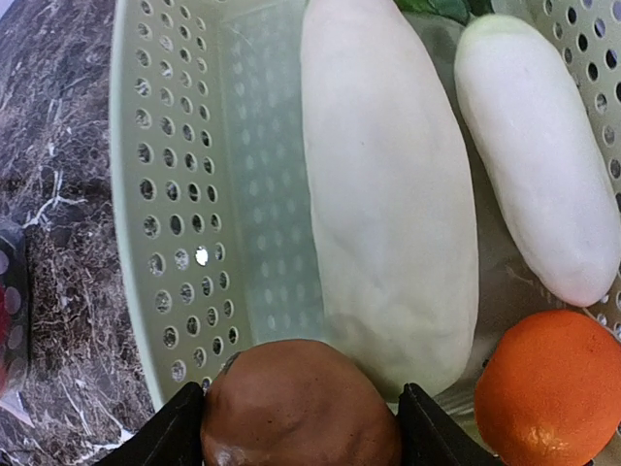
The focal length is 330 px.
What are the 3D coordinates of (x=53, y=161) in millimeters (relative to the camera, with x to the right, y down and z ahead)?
(-221, -64, 235)

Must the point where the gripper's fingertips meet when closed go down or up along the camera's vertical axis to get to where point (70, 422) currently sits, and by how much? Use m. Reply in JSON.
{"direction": "down", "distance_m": 0.152}

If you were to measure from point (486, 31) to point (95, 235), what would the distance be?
27.4 cm

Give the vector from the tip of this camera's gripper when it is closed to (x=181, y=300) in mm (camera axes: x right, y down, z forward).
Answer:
(-51, -24, 39)

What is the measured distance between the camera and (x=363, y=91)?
10.5 cm

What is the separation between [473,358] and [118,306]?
238 millimetres

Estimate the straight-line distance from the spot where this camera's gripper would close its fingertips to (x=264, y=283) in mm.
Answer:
94

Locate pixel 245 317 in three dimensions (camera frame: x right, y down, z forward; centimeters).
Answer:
(-3.1, 4.7, 18.2)

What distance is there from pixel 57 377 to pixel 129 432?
106mm

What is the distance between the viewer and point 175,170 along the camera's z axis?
13.8 cm

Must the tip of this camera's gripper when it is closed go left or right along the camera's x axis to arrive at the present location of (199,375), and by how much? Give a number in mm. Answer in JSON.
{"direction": "left", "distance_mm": 45}

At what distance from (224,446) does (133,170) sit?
0.329ft

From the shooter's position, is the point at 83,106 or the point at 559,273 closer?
the point at 559,273

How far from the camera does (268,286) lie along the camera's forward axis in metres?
0.182

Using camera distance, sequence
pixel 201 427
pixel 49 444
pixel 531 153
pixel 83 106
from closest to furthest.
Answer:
pixel 201 427 → pixel 531 153 → pixel 83 106 → pixel 49 444

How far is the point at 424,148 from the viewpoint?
9.8cm

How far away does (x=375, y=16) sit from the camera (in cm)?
10.3

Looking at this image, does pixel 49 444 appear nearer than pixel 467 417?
No

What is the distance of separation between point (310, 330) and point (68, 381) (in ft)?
0.859

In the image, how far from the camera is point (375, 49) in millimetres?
103

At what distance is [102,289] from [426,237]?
0.765 feet

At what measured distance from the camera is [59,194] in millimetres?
234

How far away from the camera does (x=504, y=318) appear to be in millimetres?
148

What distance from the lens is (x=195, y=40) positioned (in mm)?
158

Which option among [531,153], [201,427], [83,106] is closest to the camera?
[201,427]

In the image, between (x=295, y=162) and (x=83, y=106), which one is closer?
(x=295, y=162)

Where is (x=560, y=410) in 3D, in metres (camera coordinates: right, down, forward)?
(0.096, 0.065, 0.085)
